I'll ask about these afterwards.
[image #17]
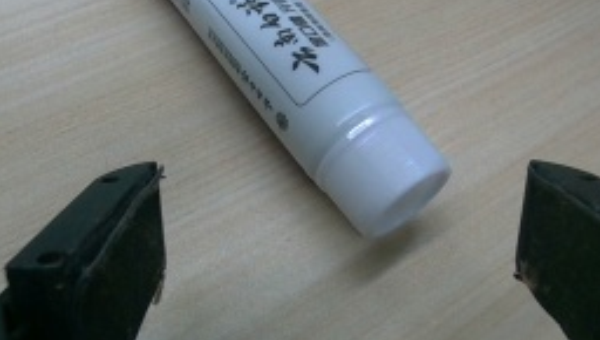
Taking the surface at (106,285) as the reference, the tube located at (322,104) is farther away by 51 millimeters.
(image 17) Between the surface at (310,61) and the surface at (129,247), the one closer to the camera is the surface at (129,247).
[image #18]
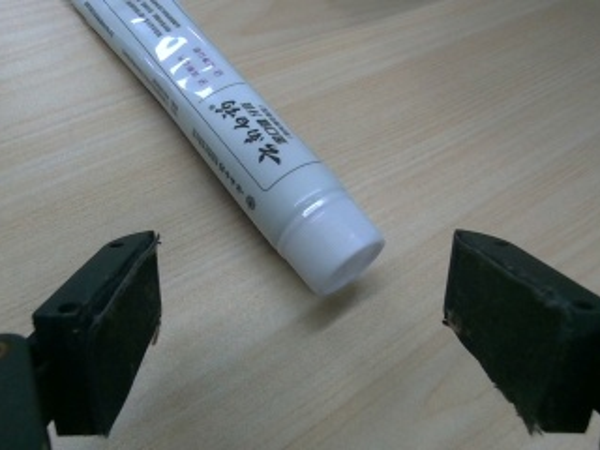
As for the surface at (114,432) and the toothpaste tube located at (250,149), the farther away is the toothpaste tube located at (250,149).
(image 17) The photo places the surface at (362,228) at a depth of 122 millimeters.
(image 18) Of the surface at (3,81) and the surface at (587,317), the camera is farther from the surface at (3,81).
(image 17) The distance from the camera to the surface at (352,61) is 128 millimeters.
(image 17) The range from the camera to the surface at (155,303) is 121 millimeters.
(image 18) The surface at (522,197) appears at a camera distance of 172 millimeters.
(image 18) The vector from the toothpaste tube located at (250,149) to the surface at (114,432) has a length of 90 millimeters.
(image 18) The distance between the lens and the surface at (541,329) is 69 millimeters.
